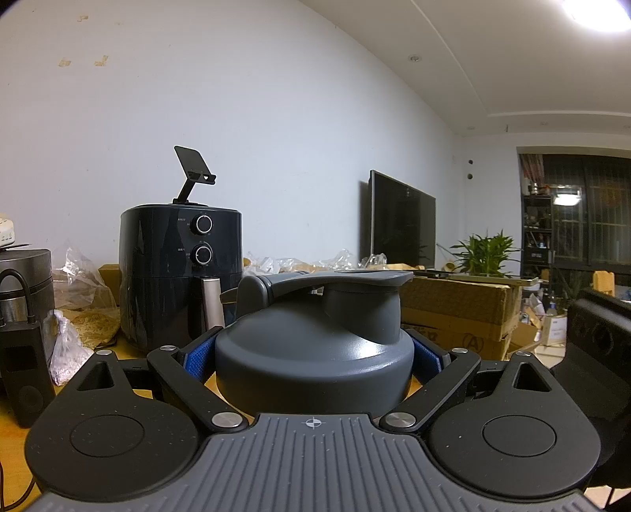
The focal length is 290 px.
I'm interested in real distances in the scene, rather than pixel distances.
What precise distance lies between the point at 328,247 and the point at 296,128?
61.0 centimetres

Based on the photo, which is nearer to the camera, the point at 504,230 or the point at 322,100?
the point at 322,100

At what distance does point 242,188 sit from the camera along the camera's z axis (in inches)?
43.18

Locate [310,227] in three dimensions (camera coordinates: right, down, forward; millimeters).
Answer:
(-10, -181, 1380)

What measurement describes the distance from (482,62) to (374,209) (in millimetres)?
1548

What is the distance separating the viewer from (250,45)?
1022mm

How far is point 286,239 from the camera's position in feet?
4.210

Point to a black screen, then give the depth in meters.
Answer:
(402,221), 1.825 meters

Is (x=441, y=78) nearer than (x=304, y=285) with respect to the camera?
No

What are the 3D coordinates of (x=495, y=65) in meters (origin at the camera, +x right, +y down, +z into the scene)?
(1.399, -1.540, 1.519)

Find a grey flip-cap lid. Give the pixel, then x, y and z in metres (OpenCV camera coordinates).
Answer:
(347,311), at (0.013, 0.017, 0.109)

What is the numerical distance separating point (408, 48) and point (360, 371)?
7.397ft

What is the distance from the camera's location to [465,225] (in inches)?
116.52

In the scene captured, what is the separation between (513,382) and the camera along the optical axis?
7.0 centimetres

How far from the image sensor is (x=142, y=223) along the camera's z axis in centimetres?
47.3

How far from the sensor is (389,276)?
0.370ft

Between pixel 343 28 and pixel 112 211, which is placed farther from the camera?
pixel 343 28

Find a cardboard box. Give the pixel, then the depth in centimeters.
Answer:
[458, 311], 45.3 centimeters

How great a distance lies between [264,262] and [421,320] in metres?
0.486

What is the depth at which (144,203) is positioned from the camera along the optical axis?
0.832 metres
